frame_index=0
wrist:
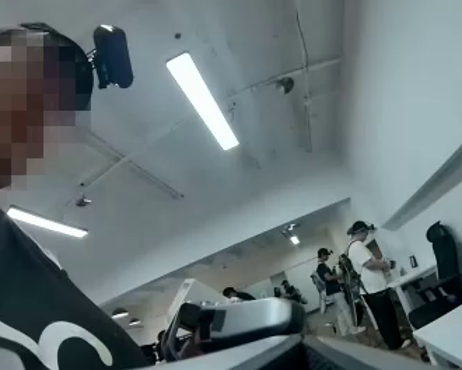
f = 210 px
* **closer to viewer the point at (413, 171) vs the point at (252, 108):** The point at (413, 171).
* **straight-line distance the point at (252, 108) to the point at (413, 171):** 1.84 meters.
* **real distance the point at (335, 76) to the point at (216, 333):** 2.63 meters.
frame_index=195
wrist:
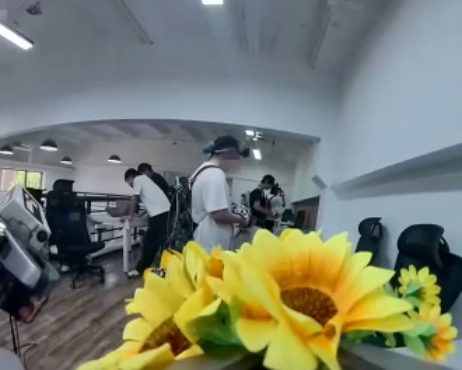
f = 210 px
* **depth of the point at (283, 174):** 4.42 meters.
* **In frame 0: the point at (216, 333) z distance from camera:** 0.14 meters.
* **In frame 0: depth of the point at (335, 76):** 2.12 meters.
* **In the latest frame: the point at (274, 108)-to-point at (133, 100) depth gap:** 0.43 meters.
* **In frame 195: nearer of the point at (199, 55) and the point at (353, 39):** The point at (353, 39).
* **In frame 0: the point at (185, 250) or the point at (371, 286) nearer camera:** The point at (371, 286).
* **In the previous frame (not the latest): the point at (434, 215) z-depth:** 1.29 meters.
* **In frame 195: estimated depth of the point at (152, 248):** 2.99 meters.
